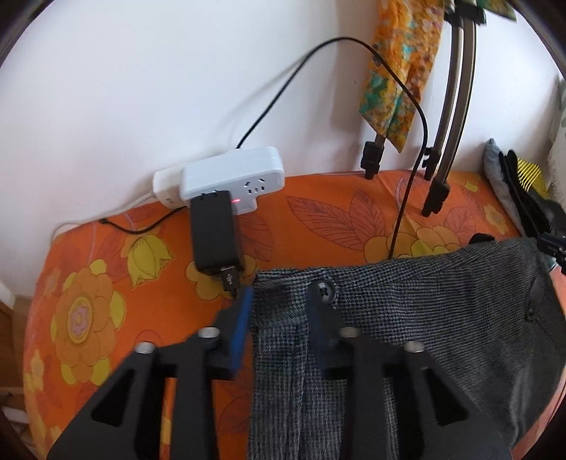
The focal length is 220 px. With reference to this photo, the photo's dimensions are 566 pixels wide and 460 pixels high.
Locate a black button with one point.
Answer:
(324, 288)

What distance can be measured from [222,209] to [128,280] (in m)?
0.14

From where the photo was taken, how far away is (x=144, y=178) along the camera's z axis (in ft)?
0.78

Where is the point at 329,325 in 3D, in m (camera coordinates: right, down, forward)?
(0.021, 0.038, 0.084)

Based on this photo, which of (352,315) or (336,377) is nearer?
(336,377)

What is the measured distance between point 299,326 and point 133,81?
0.27 metres

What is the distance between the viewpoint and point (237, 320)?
87 millimetres

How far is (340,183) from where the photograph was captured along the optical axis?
262 mm

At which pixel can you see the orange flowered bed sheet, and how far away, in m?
(106,301), 0.180 m

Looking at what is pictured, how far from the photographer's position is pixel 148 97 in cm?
16.2

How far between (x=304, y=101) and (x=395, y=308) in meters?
0.21

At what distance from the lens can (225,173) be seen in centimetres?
18.0

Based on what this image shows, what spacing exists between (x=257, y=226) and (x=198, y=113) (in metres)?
0.14

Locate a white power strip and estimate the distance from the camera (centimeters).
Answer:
(234, 180), 17.9 centimeters

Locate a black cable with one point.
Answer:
[404, 200]

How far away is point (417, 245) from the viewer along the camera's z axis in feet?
0.65

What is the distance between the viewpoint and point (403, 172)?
27.8cm

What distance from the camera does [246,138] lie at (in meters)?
0.22

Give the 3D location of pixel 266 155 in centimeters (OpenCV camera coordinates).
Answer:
(-1.1, -7.0, 18.5)

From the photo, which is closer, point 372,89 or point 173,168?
point 372,89

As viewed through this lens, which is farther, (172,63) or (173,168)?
(173,168)
